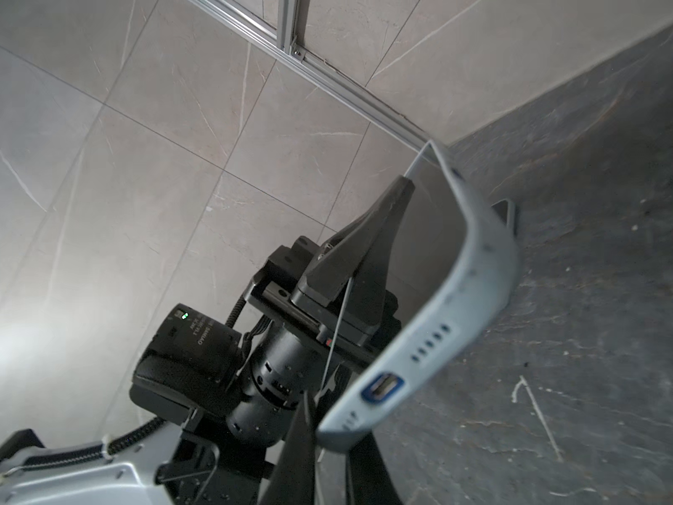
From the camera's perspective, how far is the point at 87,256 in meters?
0.558

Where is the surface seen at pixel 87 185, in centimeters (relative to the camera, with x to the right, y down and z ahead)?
(-49.9, -12.5, 55.6)

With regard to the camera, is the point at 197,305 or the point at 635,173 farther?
the point at 197,305

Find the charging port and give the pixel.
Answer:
(382, 387)

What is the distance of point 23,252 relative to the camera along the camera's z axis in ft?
1.747

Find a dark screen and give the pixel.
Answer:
[429,226]

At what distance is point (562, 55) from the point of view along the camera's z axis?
0.398 meters

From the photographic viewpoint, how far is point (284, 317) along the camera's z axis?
16.1 centimetres

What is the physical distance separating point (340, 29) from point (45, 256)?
703 mm

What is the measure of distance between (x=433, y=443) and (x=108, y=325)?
63.0 cm

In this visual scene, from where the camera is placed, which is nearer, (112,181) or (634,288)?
(634,288)

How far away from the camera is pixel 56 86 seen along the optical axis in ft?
1.777

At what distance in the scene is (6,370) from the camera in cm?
52.8

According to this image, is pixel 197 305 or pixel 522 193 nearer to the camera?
pixel 522 193

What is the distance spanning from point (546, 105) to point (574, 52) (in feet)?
0.203

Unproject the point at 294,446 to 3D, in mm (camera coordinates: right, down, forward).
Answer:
(-11, 46, 71)

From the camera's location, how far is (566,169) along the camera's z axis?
339 mm

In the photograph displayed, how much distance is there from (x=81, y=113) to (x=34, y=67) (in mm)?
108

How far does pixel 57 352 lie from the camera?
548 millimetres
